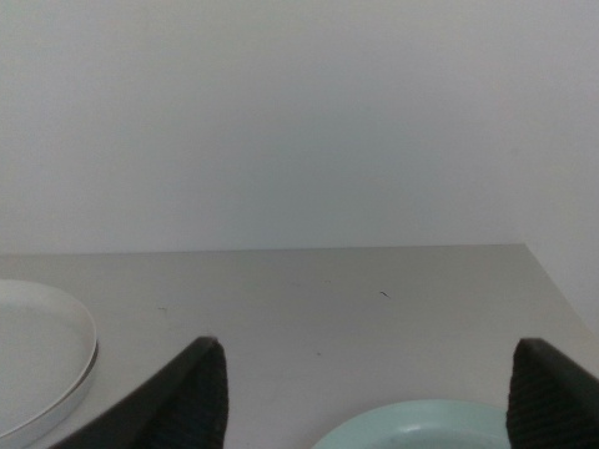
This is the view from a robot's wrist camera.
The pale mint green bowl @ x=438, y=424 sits 27 cm from the gripper's fingertips.
